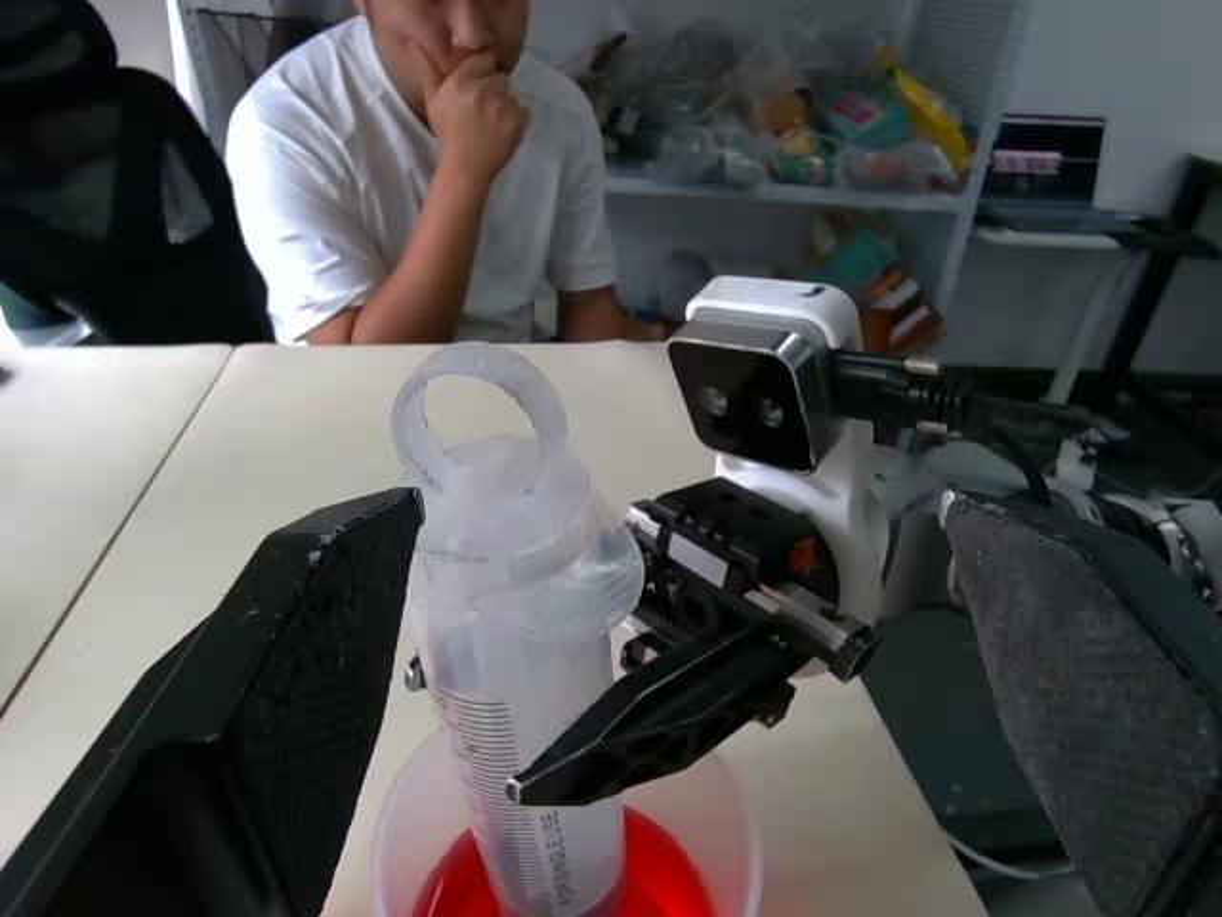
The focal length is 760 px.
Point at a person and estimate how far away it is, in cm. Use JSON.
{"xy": [432, 170], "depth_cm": 82.6}
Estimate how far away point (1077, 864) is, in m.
0.071
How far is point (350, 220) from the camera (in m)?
0.797
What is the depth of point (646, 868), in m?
0.223
